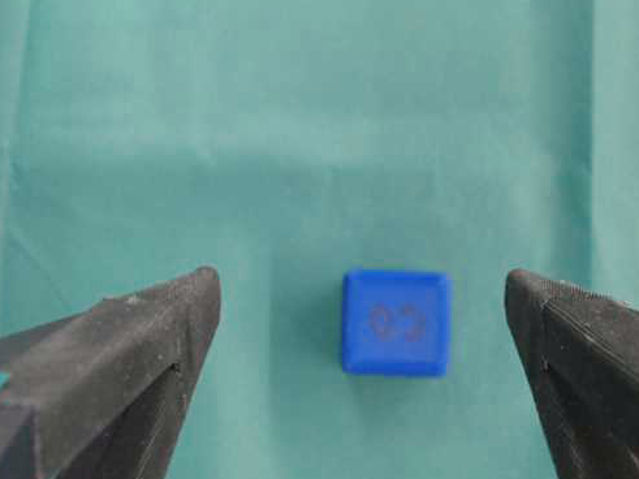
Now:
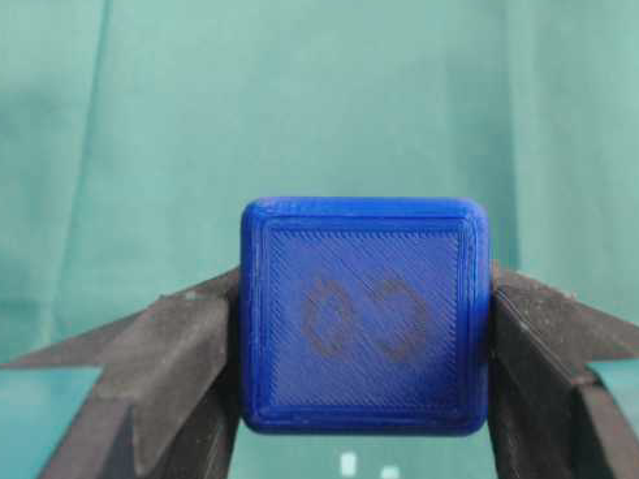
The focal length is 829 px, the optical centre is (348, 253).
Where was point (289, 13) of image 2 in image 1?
out of view
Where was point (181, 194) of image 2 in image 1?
[165, 9]
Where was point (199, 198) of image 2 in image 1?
[189, 15]
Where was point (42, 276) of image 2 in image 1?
out of view
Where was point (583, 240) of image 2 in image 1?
out of view
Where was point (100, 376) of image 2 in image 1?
on the gripper
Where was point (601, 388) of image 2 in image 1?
on the gripper
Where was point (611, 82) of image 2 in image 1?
out of view
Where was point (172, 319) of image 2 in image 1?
on the gripper
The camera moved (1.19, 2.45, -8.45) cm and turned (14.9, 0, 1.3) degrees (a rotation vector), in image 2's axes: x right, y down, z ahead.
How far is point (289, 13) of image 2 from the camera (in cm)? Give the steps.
Same point in image 1: out of view, so can't triangulate
Depth by eye ≈ 49.9 cm
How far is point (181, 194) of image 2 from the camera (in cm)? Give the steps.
Same point in image 1: (165, 9)
Lens distortion: small
Without the rotation = (165, 9) rotated by (-14.9, 0, -1.3) degrees = (169, 235)
Parallax in y = 235 - 194 = 41 px
Pixels from centre = 235 - 253 = -18 px
Depth = (focal length * move down - pixels from centre * move ahead) / parallax = (829 * 2.45 - (-18) * (-8.45)) / 41 = (2031.05 - 152.1) / 41 = 1878.95 / 41 = 45.8 cm
